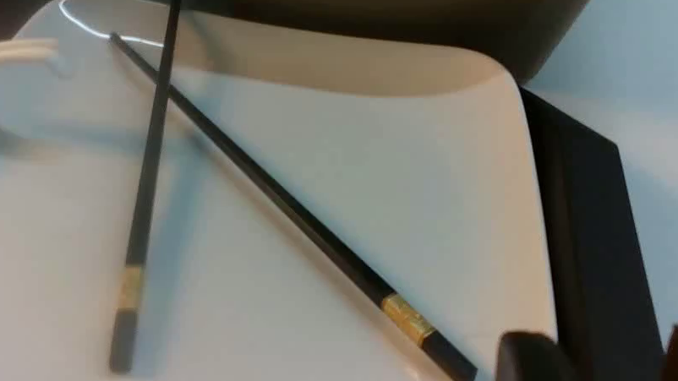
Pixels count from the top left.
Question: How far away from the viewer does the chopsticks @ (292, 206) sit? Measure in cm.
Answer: 30.2 centimeters

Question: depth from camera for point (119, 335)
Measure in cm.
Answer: 25.4 centimeters

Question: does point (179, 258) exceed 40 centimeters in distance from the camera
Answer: No

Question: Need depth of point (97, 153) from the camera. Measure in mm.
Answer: 325 millimeters

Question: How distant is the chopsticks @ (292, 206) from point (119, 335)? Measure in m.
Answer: 0.084 meters

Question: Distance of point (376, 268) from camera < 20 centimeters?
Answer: No

